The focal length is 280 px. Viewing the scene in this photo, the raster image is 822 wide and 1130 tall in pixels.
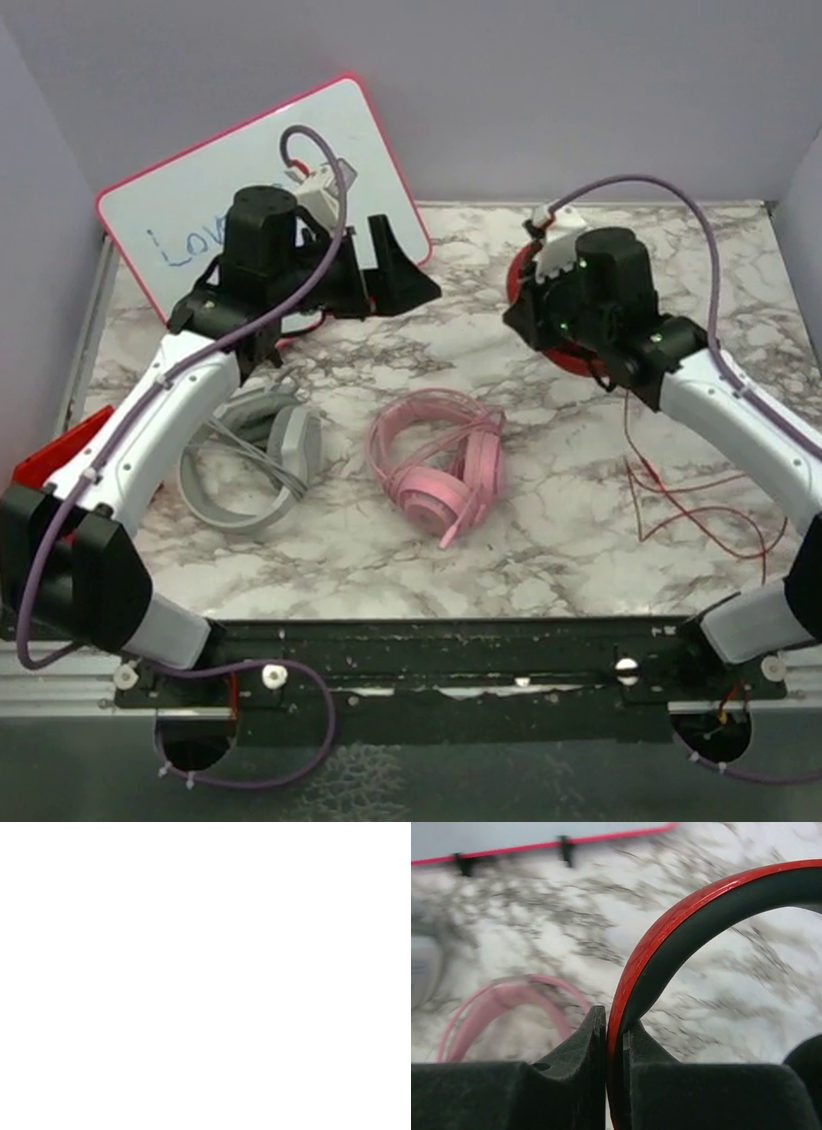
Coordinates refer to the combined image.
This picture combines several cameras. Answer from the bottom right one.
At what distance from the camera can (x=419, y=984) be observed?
342mm

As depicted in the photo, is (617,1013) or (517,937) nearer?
(617,1013)

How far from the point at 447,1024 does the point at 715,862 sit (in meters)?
0.426

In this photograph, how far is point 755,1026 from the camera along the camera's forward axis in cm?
32.9

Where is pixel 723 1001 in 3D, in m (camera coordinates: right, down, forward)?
(0.132, 0.032, 0.339)

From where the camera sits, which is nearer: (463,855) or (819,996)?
(819,996)

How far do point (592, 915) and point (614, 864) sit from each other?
0.275ft

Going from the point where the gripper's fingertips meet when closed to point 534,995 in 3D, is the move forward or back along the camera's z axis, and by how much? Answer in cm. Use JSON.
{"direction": "forward", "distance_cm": 17.9}

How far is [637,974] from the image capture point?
0.104 m

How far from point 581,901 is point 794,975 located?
0.960 feet

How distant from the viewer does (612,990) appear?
1.178ft

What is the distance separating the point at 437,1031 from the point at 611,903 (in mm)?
290

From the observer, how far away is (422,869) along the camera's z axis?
17.08 inches

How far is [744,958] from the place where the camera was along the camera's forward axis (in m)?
0.347

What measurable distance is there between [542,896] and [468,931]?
0.117m

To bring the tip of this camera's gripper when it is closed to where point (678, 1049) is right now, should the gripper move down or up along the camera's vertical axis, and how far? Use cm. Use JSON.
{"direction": "down", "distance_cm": 6.9}

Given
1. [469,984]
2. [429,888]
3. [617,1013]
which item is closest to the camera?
[617,1013]

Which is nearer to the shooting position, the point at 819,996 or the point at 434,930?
the point at 819,996

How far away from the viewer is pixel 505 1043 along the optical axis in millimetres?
361

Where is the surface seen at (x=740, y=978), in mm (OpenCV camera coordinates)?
(155, 4, 343)

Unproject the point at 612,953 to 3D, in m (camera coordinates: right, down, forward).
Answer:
(-0.005, -0.029, 0.369)

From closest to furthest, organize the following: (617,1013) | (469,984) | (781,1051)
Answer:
(617,1013) < (781,1051) < (469,984)

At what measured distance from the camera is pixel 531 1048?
0.356 m

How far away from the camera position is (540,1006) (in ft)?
1.199

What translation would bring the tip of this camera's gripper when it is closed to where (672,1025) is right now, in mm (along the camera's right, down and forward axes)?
(68, 41, 192)

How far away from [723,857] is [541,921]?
268 millimetres

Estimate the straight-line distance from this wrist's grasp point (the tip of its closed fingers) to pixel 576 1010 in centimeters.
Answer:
21.8
